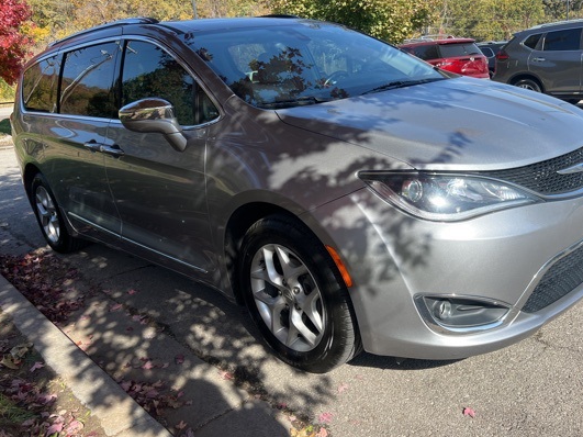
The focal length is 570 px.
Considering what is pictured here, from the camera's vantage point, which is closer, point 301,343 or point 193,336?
point 301,343

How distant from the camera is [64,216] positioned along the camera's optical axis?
4968 mm

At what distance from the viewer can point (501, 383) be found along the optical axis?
276 cm

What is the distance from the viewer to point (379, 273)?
241 centimetres

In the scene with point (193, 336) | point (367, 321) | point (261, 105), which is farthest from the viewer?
point (193, 336)

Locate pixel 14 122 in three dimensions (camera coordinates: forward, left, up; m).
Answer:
(5.63, 2.70, 0.94)

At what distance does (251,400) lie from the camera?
114 inches

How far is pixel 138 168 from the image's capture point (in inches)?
142

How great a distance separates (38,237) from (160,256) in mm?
3008

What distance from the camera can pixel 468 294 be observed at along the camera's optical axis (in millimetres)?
2377

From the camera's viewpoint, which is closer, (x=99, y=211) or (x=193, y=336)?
(x=193, y=336)

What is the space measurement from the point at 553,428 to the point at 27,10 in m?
17.1

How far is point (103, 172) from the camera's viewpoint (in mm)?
4024

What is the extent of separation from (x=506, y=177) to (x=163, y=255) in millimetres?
2203

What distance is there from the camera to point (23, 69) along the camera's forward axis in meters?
5.60

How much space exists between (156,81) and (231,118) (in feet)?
2.65

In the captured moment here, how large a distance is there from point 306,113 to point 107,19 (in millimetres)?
46432

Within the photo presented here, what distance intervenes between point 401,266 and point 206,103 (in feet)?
4.91

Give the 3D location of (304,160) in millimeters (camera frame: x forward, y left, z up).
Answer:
(2663, -62, 270)

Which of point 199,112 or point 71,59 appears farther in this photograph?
point 71,59

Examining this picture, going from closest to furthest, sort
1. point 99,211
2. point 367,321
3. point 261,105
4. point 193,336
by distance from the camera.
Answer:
1. point 367,321
2. point 261,105
3. point 193,336
4. point 99,211

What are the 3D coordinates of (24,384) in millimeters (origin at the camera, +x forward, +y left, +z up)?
(3110, 1426, -889)

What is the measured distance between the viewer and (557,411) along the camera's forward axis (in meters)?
2.53
